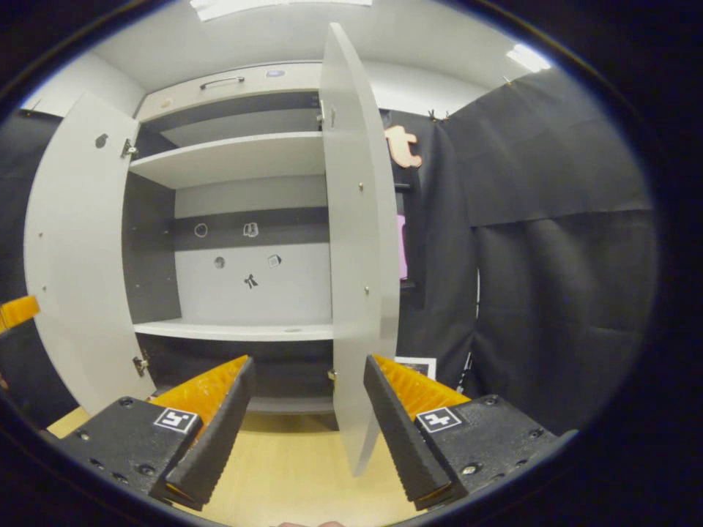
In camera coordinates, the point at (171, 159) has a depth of 0.146 metres.
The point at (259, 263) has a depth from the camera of 0.266 metres.
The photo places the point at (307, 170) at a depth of 0.251 metres.
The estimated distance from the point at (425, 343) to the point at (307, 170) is 0.366 metres.
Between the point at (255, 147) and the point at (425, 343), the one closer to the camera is the point at (255, 147).
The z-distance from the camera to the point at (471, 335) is 0.403 metres.
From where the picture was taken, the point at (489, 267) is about 0.365 metres away.
